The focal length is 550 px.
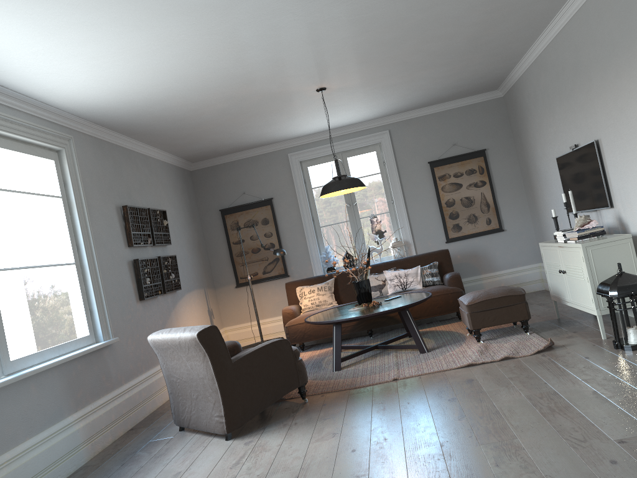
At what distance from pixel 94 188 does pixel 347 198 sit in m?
3.63

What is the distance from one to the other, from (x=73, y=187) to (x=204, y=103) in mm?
1429

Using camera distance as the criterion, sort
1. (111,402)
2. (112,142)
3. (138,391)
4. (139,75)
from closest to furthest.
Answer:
(139,75)
(111,402)
(138,391)
(112,142)

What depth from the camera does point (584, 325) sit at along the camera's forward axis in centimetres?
485

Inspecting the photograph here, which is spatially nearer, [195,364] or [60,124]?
[195,364]

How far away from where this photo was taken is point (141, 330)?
5.35m

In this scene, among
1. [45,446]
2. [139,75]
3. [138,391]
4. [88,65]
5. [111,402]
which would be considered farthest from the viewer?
[138,391]

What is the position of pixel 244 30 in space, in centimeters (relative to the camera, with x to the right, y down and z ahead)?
(-52, -142, 383)

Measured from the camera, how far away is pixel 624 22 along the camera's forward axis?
3.95 meters

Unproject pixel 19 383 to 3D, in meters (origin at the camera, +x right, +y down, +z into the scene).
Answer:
(-1.91, 0.95, 3.53)

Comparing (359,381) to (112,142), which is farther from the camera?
(112,142)

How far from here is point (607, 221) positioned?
16.4ft

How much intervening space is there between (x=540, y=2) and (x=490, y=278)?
3.87 metres

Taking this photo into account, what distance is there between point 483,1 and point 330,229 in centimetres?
406

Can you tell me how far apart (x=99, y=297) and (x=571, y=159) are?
4.59m

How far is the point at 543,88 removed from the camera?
5.87 meters

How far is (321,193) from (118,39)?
250 cm

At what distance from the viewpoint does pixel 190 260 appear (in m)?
7.13

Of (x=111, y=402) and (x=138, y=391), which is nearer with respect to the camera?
(x=111, y=402)

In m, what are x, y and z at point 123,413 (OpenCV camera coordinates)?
(-1.63, 1.49, 4.62)

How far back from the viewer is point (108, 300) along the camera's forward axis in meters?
4.86

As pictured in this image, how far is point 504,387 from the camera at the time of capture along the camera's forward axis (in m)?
3.63

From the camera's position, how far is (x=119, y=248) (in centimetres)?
528
